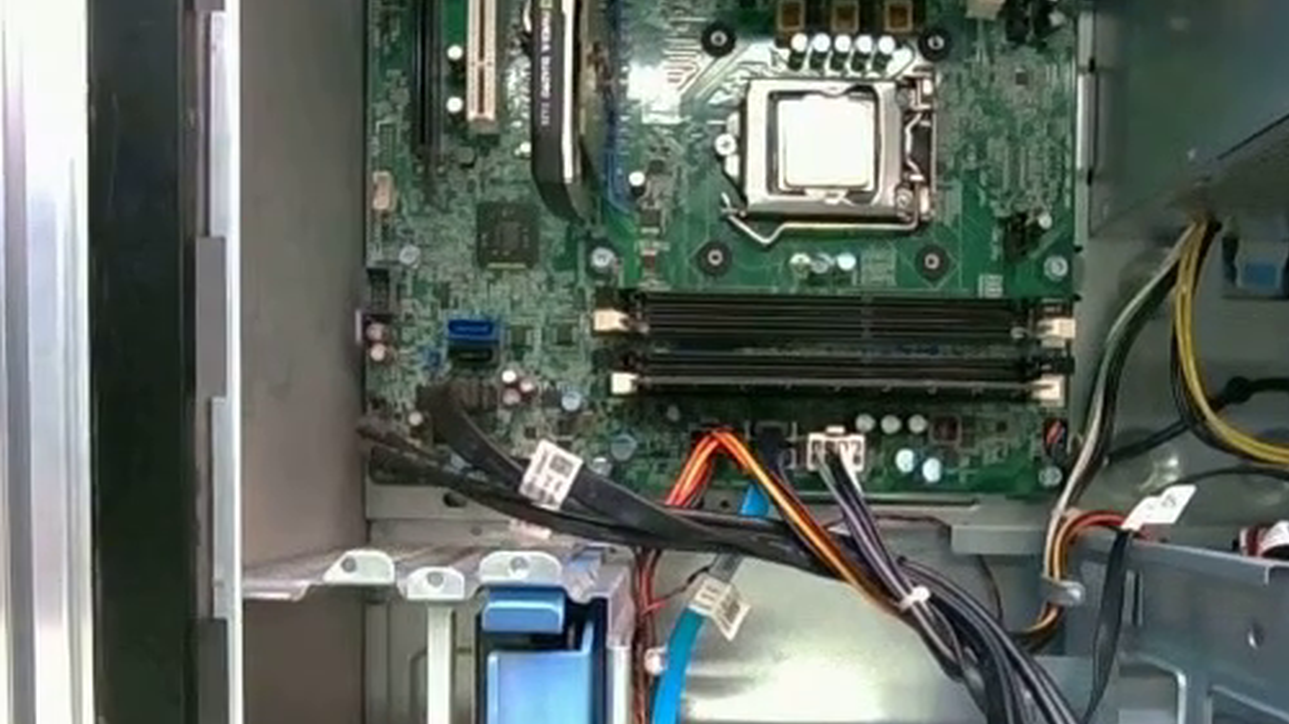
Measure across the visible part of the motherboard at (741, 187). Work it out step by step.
Physical span ≈ 24.4 cm
Endpoints: (369, 181), (1073, 194)
Span in the image = sqrt((1073 - 369)^2 + (194 - 181)^2) = 704 px
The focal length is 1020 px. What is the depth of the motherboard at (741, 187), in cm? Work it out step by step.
Distance = focal length * physical span / span in the image = 1020 * 24.4 / 704 = 35.4 cm
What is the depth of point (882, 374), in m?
0.349
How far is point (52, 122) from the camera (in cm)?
36.5
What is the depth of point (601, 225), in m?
0.353
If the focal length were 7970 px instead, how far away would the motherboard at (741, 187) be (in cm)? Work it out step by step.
Distance = focal length * physical span / span in the image = 7970 * 24.4 / 704 = 276.2 cm
